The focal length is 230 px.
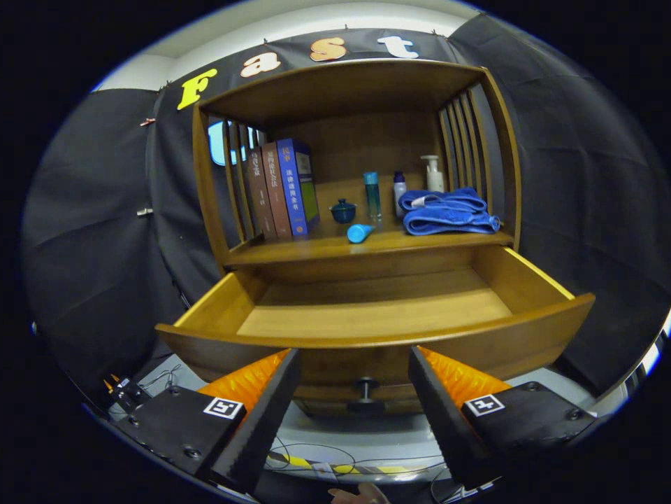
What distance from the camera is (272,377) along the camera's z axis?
3.98 inches

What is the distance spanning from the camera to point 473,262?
447 mm

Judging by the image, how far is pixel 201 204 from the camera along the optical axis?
0.360m

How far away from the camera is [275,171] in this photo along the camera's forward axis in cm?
50.0

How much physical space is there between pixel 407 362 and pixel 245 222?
49.8 centimetres

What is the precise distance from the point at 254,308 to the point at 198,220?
0.901m

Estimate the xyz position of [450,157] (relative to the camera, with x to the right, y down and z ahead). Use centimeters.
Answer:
(31.7, -31.4, 53.8)

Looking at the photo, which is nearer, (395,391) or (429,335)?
(429,335)

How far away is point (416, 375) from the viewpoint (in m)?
0.112

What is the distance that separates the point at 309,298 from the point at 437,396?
0.394 m

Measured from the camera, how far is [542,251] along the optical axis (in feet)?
2.209

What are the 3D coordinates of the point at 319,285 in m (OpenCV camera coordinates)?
(-0.037, 0.084, 0.503)

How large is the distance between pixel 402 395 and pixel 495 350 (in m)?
0.105

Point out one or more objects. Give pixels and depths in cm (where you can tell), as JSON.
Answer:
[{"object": "countertop", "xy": [328, 246], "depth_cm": 40.7}, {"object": "wooden cabinet drawer", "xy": [377, 329], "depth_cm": 33.2}, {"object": "small blue lidded pot", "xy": [343, 210], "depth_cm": 56.0}, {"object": "folded blue towel", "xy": [447, 211], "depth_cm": 35.9}, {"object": "wooden roof", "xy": [342, 87]}, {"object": "teal bottle", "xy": [372, 194], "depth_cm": 56.2}]

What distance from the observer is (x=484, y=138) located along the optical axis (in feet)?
1.079

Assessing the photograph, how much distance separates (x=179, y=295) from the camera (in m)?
1.155

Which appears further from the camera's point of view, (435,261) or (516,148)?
(435,261)

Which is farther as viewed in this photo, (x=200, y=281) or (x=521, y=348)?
(x=200, y=281)
